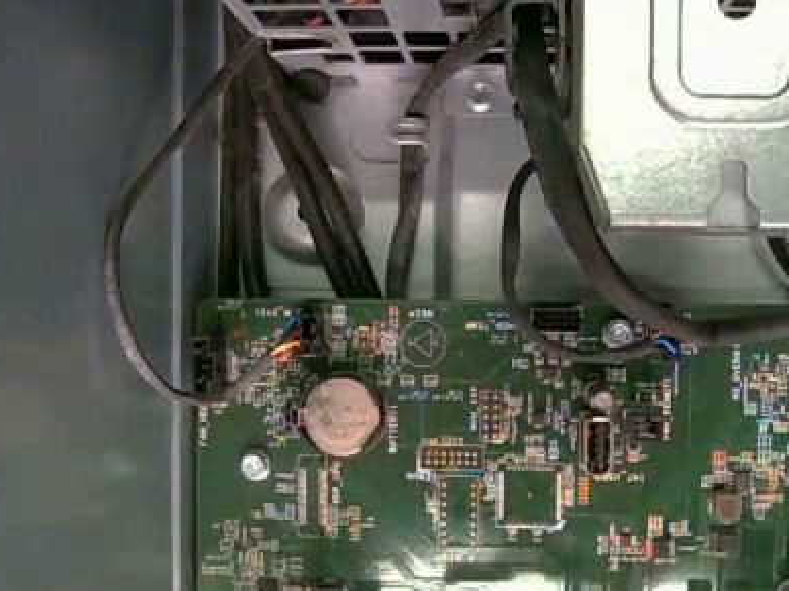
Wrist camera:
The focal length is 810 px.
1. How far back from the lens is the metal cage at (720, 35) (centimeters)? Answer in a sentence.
The camera is separated from the metal cage at (720, 35) by 12.5 cm.
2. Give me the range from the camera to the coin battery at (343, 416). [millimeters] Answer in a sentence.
The depth of the coin battery at (343, 416) is 206 mm.
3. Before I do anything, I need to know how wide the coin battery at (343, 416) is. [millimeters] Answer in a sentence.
The estimated width of the coin battery at (343, 416) is 21 mm.
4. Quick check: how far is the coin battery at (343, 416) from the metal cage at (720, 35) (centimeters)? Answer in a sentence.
The distance from the coin battery at (343, 416) to the metal cage at (720, 35) is 12.8 cm.
